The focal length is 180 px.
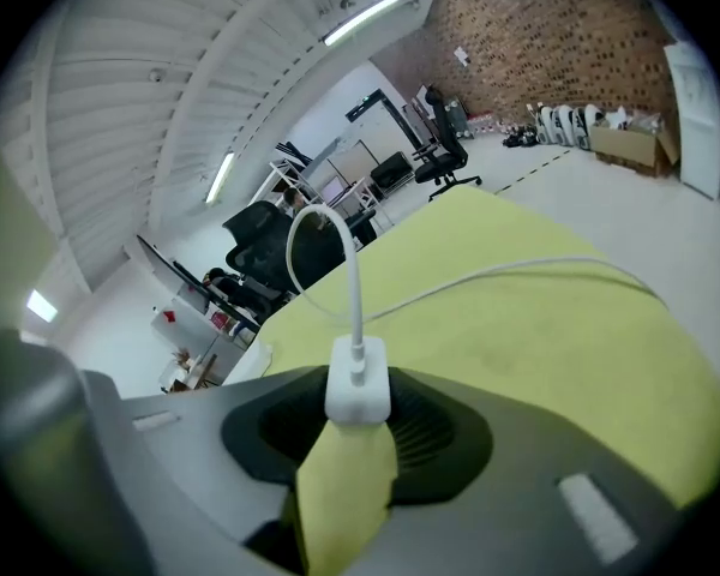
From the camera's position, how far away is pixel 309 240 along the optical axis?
1037 mm

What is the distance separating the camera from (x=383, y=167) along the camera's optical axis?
3.30m

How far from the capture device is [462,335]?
119 mm

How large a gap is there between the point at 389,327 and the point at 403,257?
111 mm

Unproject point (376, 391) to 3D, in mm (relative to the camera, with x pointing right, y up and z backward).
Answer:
(9, -55, -90)

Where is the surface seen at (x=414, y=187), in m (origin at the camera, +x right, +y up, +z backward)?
(0.967, 1.760, -2.857)

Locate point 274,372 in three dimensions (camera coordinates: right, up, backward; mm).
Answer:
(-140, -140, -269)

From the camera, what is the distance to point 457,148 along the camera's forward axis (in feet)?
4.33

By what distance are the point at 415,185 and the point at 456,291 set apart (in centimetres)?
345.0

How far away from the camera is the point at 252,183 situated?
373.5 centimetres

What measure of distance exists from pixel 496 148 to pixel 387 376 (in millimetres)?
3315

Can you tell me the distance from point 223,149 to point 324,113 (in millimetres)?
3901

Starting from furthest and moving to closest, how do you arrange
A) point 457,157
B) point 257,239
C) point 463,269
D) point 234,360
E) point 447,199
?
point 234,360, point 457,157, point 257,239, point 447,199, point 463,269

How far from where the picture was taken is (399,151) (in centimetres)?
309.7

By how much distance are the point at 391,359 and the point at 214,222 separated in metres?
4.64

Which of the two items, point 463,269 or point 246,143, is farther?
point 246,143

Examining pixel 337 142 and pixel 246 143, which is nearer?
pixel 246 143

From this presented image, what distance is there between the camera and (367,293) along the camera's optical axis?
0.805 ft

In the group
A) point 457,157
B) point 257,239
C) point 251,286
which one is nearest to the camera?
point 257,239

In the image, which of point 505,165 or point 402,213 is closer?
point 505,165

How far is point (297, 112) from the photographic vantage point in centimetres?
236.1

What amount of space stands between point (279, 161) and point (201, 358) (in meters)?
4.78

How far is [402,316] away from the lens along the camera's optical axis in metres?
0.17
